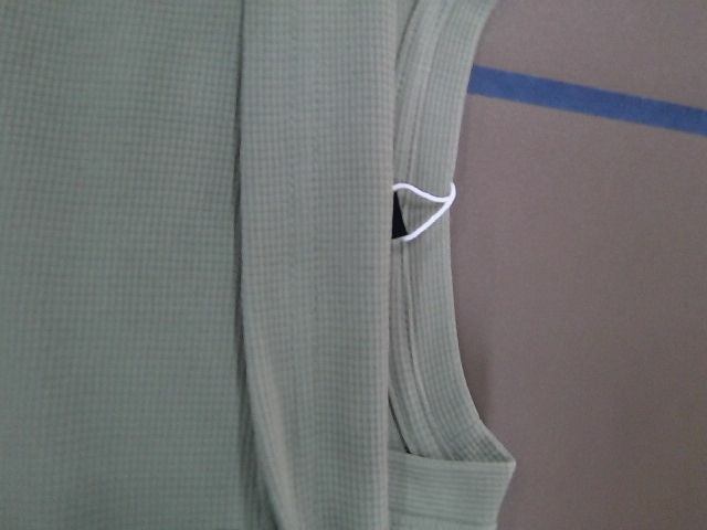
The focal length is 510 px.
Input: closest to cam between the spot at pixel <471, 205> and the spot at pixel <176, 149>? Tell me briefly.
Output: The spot at pixel <176, 149> is nearer.
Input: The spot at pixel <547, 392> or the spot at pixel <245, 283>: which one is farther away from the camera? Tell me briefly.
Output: The spot at pixel <547, 392> is the more distant one.
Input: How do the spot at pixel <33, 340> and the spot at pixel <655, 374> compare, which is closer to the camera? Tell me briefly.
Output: The spot at pixel <33, 340>, it seems.
